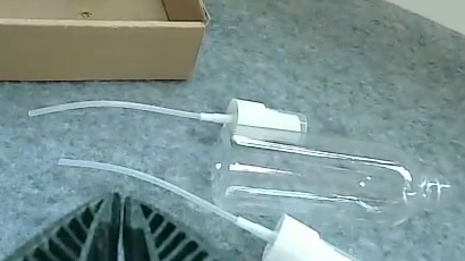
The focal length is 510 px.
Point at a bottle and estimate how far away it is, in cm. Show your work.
Pixel: (316, 178)
Edge pixels: (214, 164), (443, 197)
Apparent size = √((443 - 214)² + (197 - 164)²) = 231 px
Actual size ≈ 12.5 cm
Depth = focal length × actual size / apparent size = 510 × 12.5 / 231 = 27.6 cm
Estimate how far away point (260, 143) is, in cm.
28.1
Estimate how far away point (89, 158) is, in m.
0.255
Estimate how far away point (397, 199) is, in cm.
26.9
